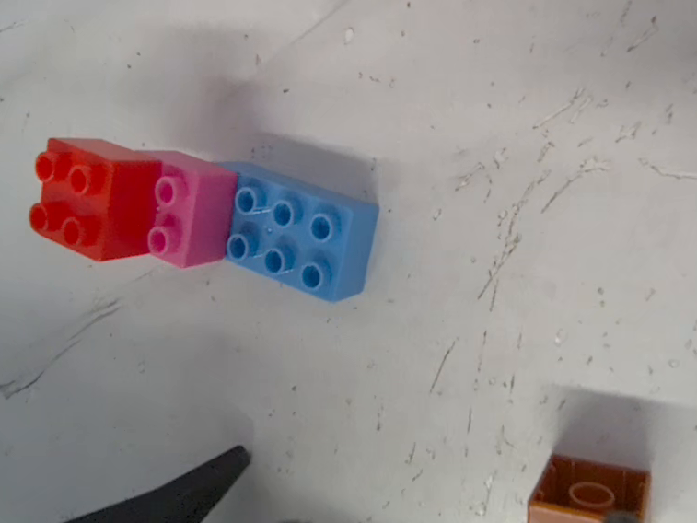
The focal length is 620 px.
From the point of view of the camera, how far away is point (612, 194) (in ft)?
0.601

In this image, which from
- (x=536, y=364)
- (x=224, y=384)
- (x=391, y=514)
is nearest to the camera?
(x=536, y=364)

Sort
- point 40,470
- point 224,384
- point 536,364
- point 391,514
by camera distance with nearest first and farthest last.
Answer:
point 536,364
point 391,514
point 224,384
point 40,470

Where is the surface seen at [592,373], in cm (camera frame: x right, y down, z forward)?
(7.9, 3.3, 19.3)

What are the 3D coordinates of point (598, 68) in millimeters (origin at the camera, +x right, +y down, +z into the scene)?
(79, -56, 180)

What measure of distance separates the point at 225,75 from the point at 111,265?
0.329 feet

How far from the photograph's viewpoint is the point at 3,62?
0.326 meters

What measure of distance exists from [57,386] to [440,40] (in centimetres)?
24.0

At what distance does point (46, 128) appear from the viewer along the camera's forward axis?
1.032 ft

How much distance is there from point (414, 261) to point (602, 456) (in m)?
0.086

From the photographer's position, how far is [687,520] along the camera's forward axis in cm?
18.4

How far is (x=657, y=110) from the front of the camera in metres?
0.173

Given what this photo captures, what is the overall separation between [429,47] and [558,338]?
10.2cm

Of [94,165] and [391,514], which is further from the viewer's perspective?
[391,514]

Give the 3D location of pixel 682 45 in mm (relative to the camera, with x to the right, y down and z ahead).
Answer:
(99, -60, 167)

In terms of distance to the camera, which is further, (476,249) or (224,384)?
(224,384)

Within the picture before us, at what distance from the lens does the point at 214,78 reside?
25.9 cm

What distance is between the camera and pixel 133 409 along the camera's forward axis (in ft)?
0.996

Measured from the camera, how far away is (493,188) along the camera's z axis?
0.667 ft

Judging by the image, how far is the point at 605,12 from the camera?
0.581 ft

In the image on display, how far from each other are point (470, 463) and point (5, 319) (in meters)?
0.247

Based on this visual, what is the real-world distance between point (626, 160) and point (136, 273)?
21.2 cm

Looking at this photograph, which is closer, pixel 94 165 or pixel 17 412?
pixel 94 165
